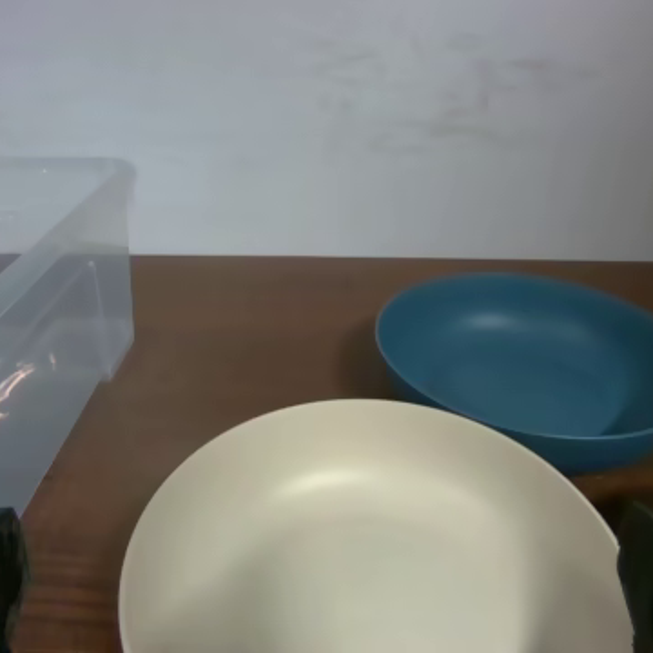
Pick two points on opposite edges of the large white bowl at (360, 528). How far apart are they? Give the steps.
Real span ≈ 19.5 cm
Edge pixels: (136, 526), (606, 526)
Span in the image = 606 - 136 = 470 px
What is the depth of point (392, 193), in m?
0.590
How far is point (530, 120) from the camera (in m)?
0.549
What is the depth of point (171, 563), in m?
0.254
